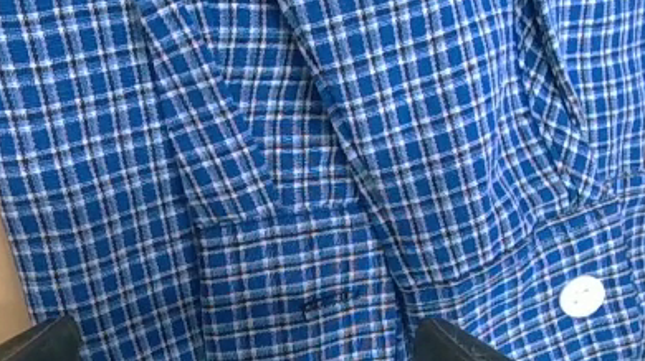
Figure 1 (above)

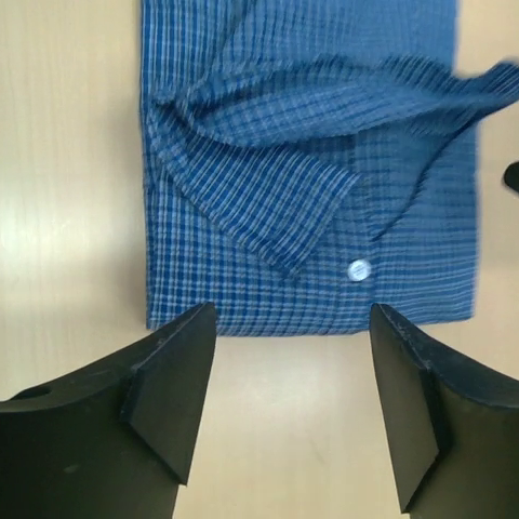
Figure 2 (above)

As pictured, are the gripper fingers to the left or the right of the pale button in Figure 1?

left

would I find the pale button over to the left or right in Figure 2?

right

